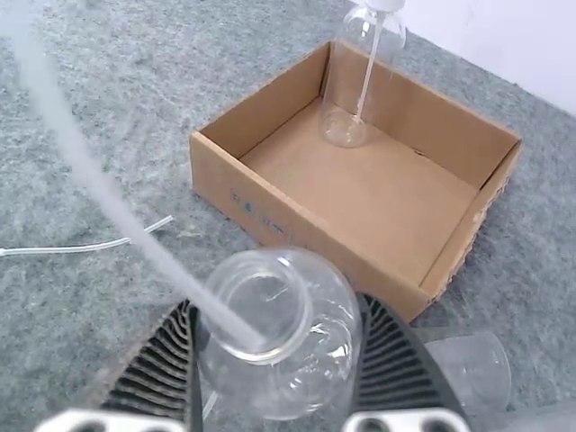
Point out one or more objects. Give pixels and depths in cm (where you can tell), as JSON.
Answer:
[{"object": "white spray top fitted", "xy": [385, 4]}, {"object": "clear round plastic bottle", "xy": [288, 369]}, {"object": "brown cardboard box", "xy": [297, 225], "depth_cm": 21.7}]

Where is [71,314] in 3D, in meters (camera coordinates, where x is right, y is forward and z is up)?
(-0.114, 0.219, -0.053)

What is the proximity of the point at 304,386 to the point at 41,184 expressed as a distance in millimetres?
227

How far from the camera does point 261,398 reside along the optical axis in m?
0.113

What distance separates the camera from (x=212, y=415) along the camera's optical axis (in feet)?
0.653

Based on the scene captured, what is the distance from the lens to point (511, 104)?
1.150ft

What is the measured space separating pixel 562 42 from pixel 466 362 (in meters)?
0.277

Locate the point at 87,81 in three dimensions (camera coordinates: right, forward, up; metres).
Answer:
(-0.153, 0.320, 0.105)

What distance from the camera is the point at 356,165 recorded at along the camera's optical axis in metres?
0.292

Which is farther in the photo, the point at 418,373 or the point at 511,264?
the point at 511,264

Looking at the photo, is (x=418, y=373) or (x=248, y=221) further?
(x=248, y=221)

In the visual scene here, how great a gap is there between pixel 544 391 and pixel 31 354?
0.882 feet

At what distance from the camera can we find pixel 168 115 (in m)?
0.302

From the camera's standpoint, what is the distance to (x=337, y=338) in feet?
0.378

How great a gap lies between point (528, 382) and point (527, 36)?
0.281 meters

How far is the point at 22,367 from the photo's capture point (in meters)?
0.203

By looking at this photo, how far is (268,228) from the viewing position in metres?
0.235

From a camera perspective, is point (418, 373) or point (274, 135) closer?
point (418, 373)
